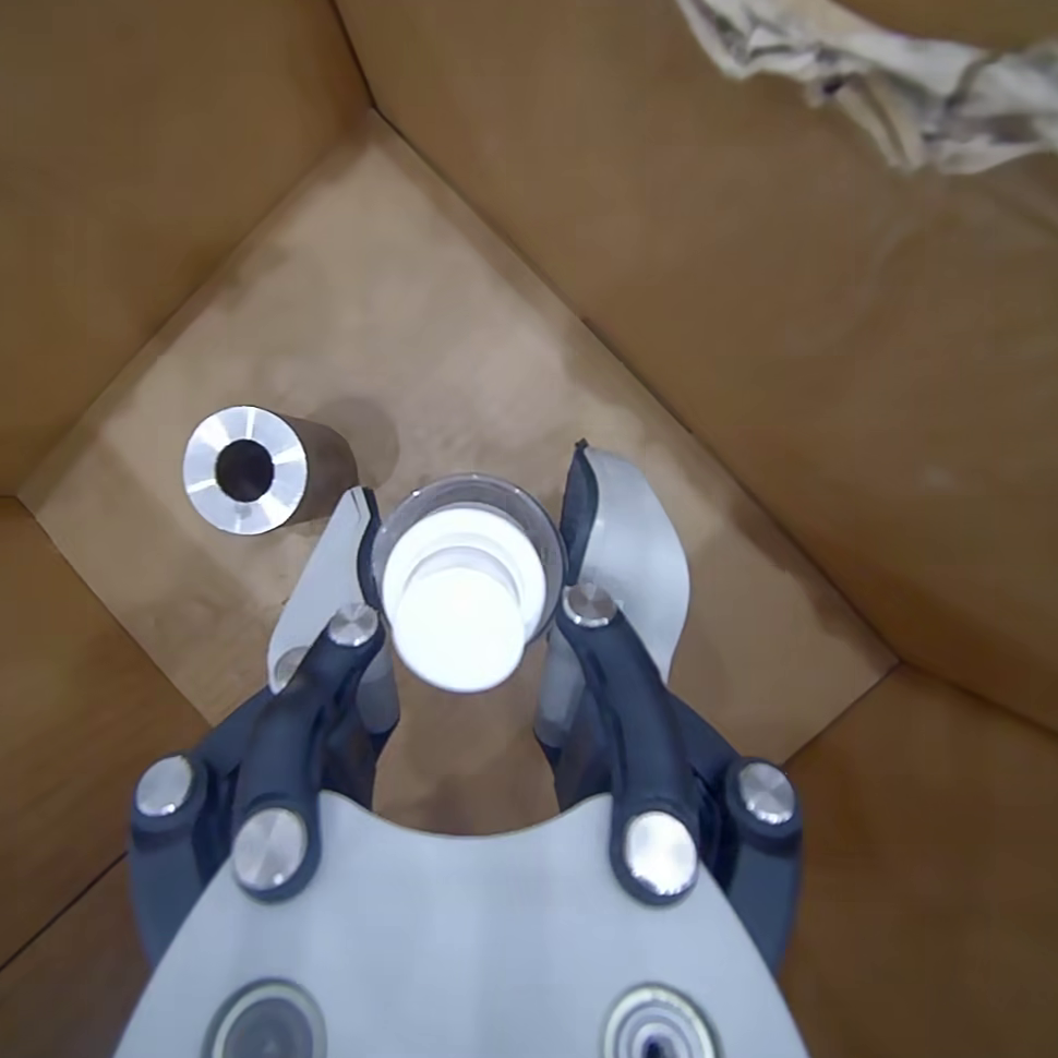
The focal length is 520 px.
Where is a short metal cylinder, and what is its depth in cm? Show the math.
Location: (256, 470)
Endpoints: (269, 411), (269, 530)
Size in the image = 530 - 411 = 119 px
True size ≈ 3.5 cm
Distance from the camera = focal length × true size / size in the image = 520 × 3.5 / 119 = 15.3 cm
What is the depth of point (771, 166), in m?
0.069
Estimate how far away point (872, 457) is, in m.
0.105
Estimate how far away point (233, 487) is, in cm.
15.6
